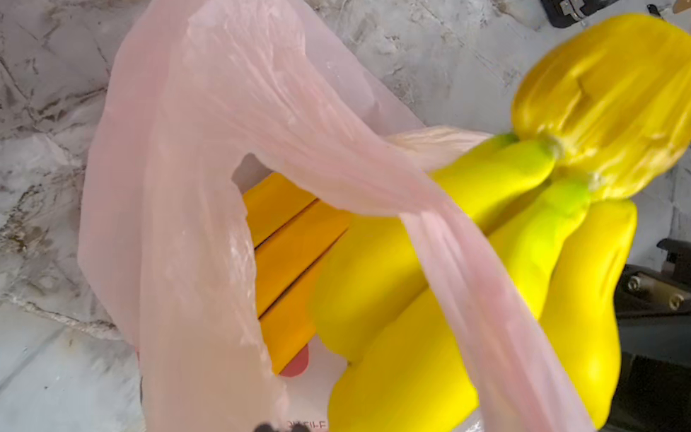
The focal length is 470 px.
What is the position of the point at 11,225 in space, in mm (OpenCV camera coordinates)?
(-211, 6, 276)

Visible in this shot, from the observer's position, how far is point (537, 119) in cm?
15.5

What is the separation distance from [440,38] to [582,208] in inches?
14.54

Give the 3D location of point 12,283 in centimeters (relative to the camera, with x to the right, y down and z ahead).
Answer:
(-20.7, 4.0, 27.4)

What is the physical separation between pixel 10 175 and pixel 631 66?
325mm

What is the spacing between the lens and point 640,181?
0.156 metres

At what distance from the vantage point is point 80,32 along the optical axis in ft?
1.007

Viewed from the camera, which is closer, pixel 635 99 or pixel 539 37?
pixel 635 99

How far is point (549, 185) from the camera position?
154mm

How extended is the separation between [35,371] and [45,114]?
0.503 ft

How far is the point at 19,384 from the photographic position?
273 millimetres

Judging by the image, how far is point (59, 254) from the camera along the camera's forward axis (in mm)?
289

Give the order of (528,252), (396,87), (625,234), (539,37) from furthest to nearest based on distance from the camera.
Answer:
(539,37) → (396,87) → (625,234) → (528,252)

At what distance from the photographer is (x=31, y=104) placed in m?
0.287

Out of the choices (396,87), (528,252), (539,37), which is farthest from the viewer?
(539,37)

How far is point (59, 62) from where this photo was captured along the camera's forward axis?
0.298m

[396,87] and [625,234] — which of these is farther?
[396,87]

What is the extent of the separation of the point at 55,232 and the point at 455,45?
399 mm

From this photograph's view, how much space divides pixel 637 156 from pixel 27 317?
318 mm

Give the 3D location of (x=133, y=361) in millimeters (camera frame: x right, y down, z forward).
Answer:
(-142, 90, 307)

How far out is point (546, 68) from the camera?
0.160m

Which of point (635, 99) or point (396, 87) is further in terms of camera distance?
point (396, 87)

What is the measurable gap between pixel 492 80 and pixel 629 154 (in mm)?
384
